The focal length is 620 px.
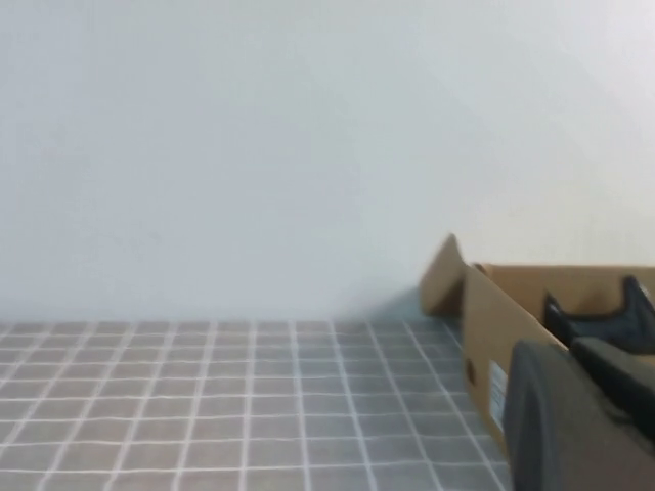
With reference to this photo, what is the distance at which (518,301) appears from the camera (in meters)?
0.592

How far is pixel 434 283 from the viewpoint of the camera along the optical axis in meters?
0.733

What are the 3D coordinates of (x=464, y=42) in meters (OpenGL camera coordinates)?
(0.154, 0.239, -0.687)

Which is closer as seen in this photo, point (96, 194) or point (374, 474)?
point (374, 474)

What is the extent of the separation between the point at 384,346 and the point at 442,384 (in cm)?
10.4

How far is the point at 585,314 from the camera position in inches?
23.64

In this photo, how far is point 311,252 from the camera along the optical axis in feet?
2.463

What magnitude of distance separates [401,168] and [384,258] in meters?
0.112

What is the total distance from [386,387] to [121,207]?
362 mm

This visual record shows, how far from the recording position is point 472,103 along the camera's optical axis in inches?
27.82

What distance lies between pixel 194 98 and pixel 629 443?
662 millimetres

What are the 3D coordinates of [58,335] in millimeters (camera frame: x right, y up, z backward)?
(-315, -90, -743)

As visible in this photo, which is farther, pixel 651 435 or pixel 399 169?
pixel 399 169

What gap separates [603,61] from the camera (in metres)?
0.698

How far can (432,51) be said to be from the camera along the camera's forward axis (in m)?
0.688

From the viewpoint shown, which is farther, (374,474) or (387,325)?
(387,325)

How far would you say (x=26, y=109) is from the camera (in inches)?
26.56

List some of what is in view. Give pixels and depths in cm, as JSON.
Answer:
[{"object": "shoe", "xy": [604, 320], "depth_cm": 55.8}, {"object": "plain pale wall", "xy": [308, 153], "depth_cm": 71.3}]
